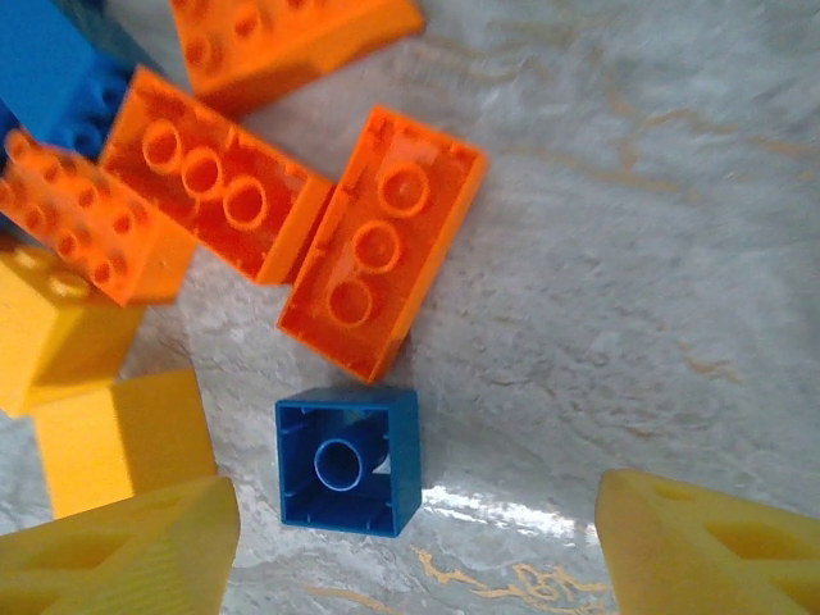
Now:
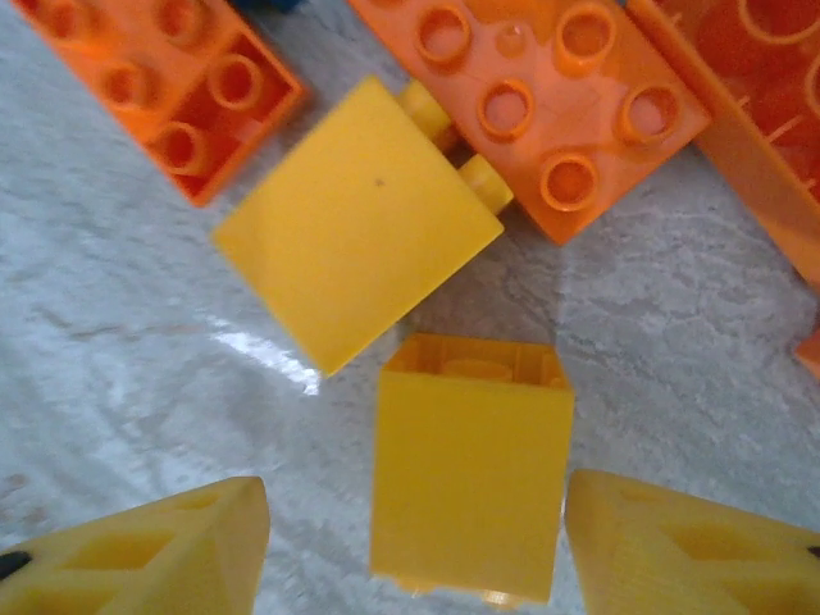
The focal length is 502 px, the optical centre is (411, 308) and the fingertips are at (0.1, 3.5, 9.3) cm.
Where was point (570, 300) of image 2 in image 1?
[192, 335]
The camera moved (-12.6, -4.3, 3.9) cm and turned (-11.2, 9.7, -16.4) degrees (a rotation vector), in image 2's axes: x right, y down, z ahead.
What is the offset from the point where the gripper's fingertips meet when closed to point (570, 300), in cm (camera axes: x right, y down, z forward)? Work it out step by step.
Same point in image 1: (192, 335)
Lens distortion: small
Without the rotation = (192, 335) rotated by (11.2, -9.7, 16.4) degrees = (93, 151)
Parallax in x = 93 - 570 = -477 px
Pixels from centre = 93 - 411 = -318 px
Depth = (focal length * move right - pixels from centre * move ahead) / parallax = (502 * (-12.6) - (-318) * 3.9) / (-477) = (-6325.2 - (-1240.2)) / (-477) = -5085 / (-477) = 10.7 cm
Right of the camera = (x - centre x) * depth / focal length = (570 - 411) * 10.7 / 502 = 3.4 cm
Down from the camera = (y - centre y) * depth / focal length = (300 - 308) * 10.7 / 502 = -0.2 cm
From the fingertips = (right, down, depth) - fingertips = (3.4, -0.2, 10.7) - (0.1, 3.5, 9.3) = (3.3, -3.7, 1.4) cm
Between the fingers? no
